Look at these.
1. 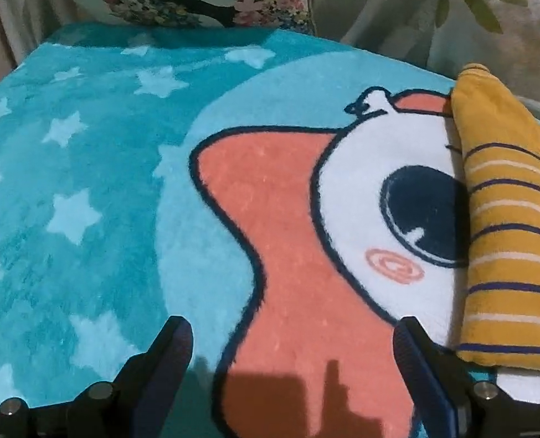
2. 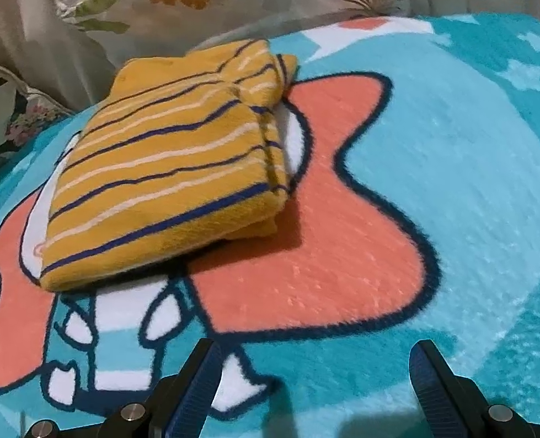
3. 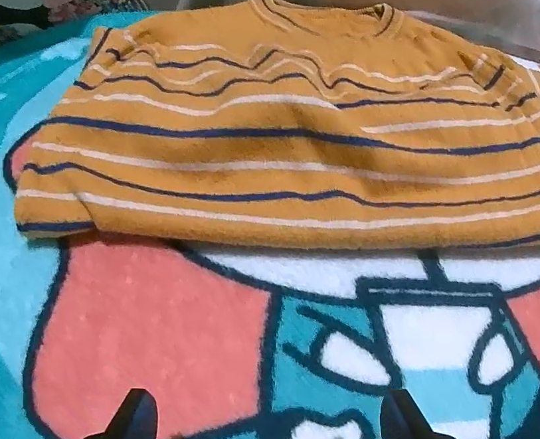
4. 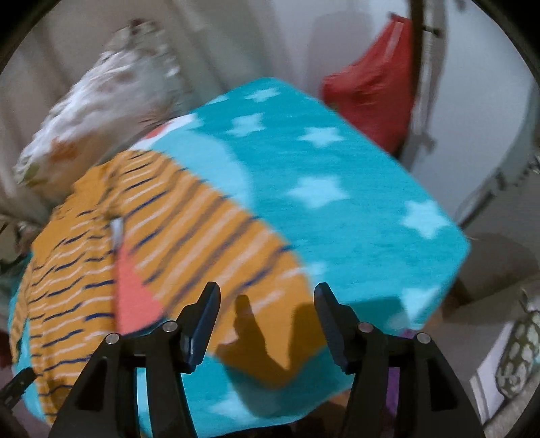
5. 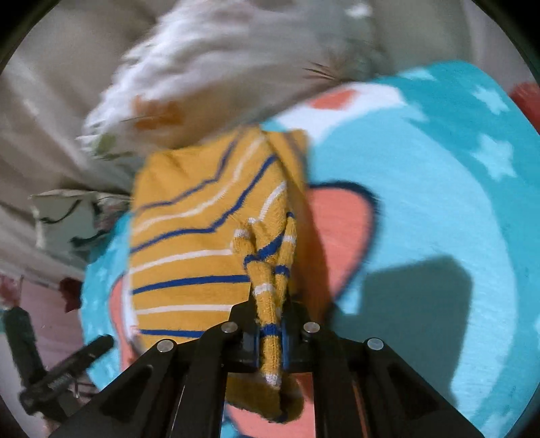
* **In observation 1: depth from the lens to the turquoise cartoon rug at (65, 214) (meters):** 0.26
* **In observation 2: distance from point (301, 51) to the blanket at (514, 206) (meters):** 0.29
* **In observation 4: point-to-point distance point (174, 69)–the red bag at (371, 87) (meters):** 0.39
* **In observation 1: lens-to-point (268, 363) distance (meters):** 0.21
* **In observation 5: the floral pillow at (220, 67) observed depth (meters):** 0.17
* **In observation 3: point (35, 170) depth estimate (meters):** 0.23
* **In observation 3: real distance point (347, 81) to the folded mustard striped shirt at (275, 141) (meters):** 0.09
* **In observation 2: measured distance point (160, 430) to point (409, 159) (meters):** 0.22
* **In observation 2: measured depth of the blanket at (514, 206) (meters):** 0.18
